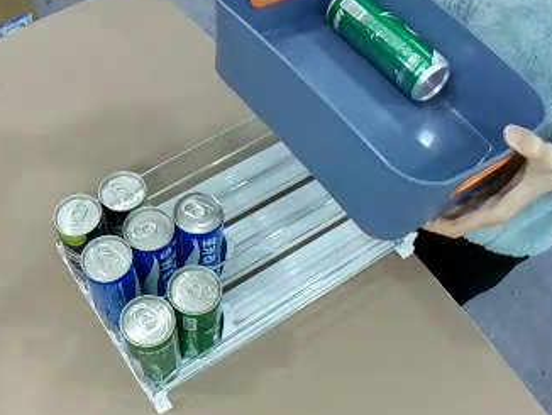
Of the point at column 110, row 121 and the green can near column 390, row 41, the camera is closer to the green can near column 390, row 41.
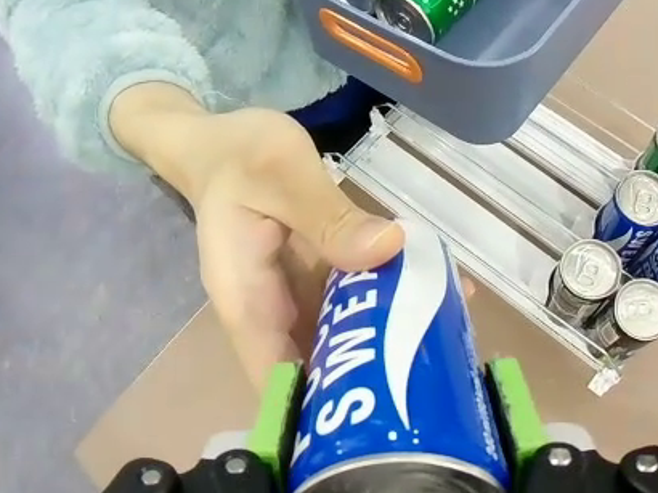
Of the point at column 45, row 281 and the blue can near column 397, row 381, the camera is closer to the blue can near column 397, row 381.
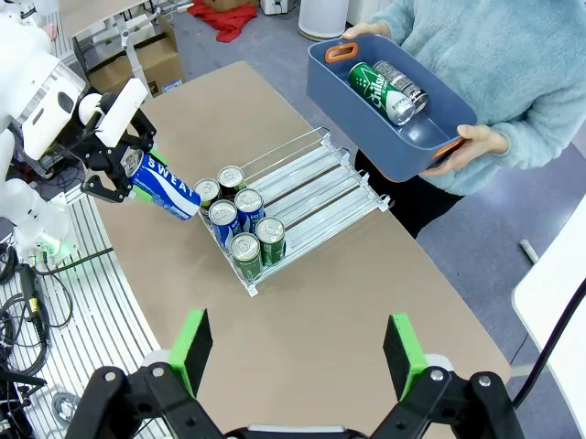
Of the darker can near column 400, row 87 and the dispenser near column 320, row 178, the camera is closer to the darker can.
